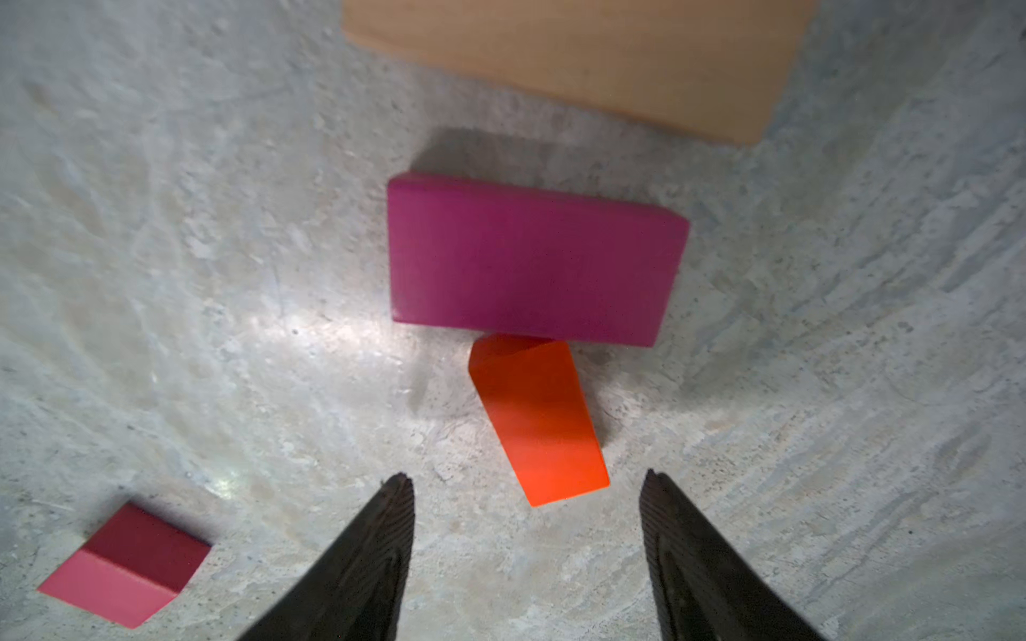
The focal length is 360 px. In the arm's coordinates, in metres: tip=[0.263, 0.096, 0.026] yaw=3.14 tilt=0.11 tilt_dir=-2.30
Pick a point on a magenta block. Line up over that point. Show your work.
Magenta block: at (507, 259)
Where the gripper would land: (521, 490)
Error right in the picture ≈ -0.003 m
Error up in the picture ≈ 0.065 m
Picture right, in the arm's axes = (cos(yaw), sin(yaw)) = (cos(3.14), sin(3.14)) = (-1.000, 0.002)
Picture up, in the arm's axes = (-sin(yaw), cos(yaw)) = (-0.002, -1.000)
Move = error right × picture right + error up × picture up = -0.003 × (-1.000, 0.002) + 0.065 × (-0.002, -1.000) = (0.003, -0.065) m
Target = tip + move = (0.263, 0.096) + (0.003, -0.065) = (0.266, 0.031) m
Length of the move = √(0.003² + (-0.065)²) = 0.065 m
Lined up already (within 0.02 m)? 0.065 ≥ 0.02, so no
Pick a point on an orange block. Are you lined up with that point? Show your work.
Orange block: at (521, 370)
Where the gripper would land: (521, 490)
Error right in the picture ≈ 0.000 m
Error up in the picture ≈ 0.038 m
Picture right, in the arm's axes = (cos(yaw), sin(yaw)) = (cos(3.14), sin(3.14)) = (-1.000, 0.002)
Picture up, in the arm's axes = (-sin(yaw), cos(yaw)) = (-0.002, -1.000)
Move = error right × picture right + error up × picture up = 0.000 × (-1.000, 0.002) + 0.038 × (-0.002, -1.000) = (0.000, -0.038) m
Target = tip + move = (0.263, 0.096) + (0.000, -0.038) = (0.263, 0.058) m
Length of the move = √(0.000² + (-0.038)²) = 0.038 m
Lined up (within 0.02 m)? 0.038 ≥ 0.02, so no
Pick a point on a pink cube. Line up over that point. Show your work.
Pink cube: at (133, 566)
Where the gripper would land: (521, 490)
Error right in the picture ≈ -0.119 m
Error up in the picture ≈ -0.026 m
Picture right, in the arm's axes = (cos(yaw), sin(yaw)) = (cos(3.14), sin(3.14)) = (-1.000, 0.002)
Picture up, in the arm's axes = (-sin(yaw), cos(yaw)) = (-0.002, -1.000)
Move = error right × picture right + error up × picture up = -0.119 × (-1.000, 0.002) + (-0.026) × (-0.002, -1.000) = (0.119, 0.026) m
Target = tip + move = (0.263, 0.096) + (0.119, 0.026) = (0.382, 0.122) m
Length of the move = √(0.119² + 0.026²) = 0.122 m
Lined up already (within 0.02 m)? 0.122 ≥ 0.02, so no
